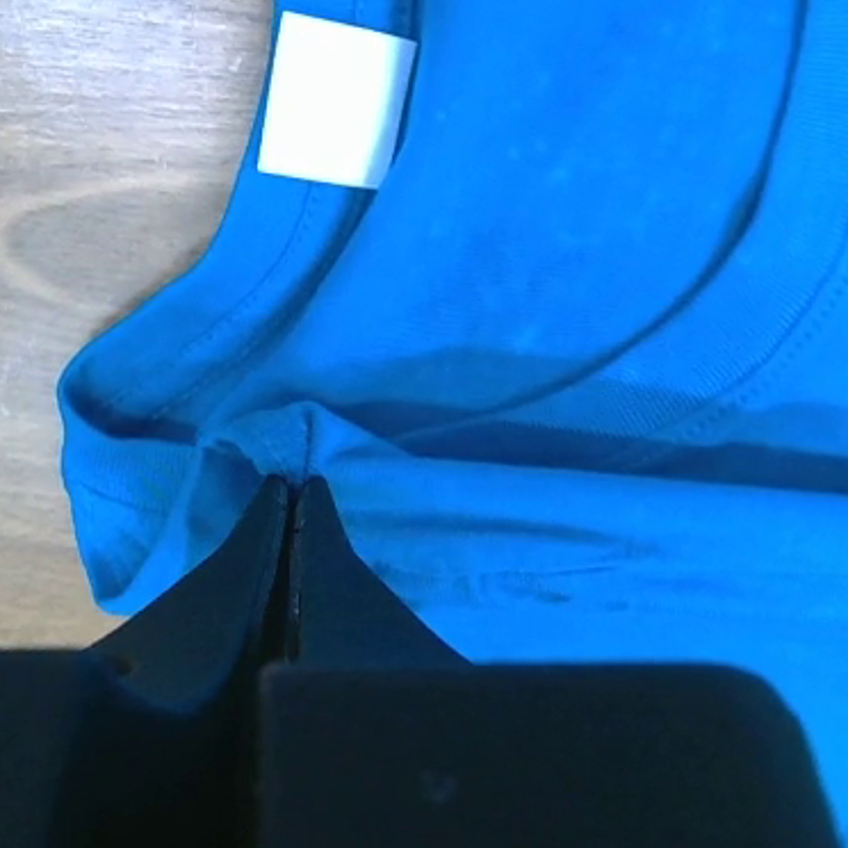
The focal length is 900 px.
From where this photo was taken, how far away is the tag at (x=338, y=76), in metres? 0.148
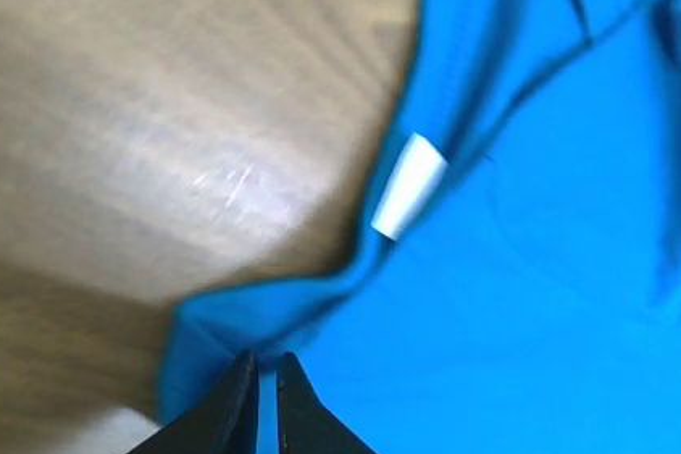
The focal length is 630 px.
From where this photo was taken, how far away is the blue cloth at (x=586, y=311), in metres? 0.232
